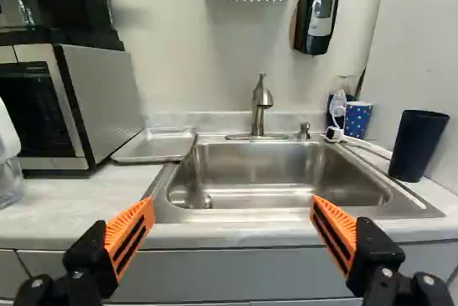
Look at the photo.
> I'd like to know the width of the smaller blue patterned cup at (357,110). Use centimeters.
Approximately 8.3 centimeters.
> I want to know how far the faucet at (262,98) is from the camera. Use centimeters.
Estimated at 58.6 centimeters.
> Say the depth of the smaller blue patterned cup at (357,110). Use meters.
Roughly 0.721 meters.
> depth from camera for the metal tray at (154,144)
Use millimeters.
Roughly 773 millimeters.
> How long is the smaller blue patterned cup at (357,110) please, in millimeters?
About 130 millimeters, I think.
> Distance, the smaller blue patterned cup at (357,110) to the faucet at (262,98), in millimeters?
My estimate is 392 millimeters.
